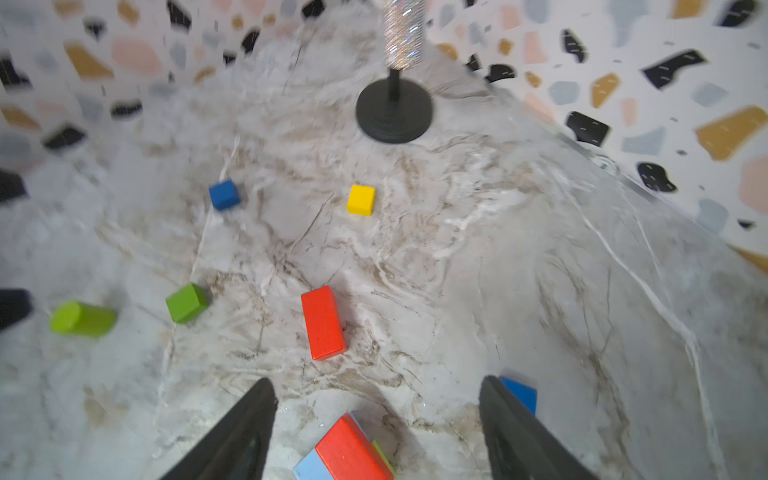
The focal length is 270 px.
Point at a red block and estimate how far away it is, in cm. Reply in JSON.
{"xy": [318, 302], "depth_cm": 26.7}
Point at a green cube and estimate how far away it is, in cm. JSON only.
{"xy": [188, 302], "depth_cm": 28.6}
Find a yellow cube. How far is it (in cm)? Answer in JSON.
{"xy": [364, 194], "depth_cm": 33.3}
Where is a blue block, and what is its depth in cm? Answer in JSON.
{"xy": [225, 197], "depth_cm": 33.9}
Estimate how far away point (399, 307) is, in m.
0.29
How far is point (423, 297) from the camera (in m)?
0.29
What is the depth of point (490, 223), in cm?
32.6
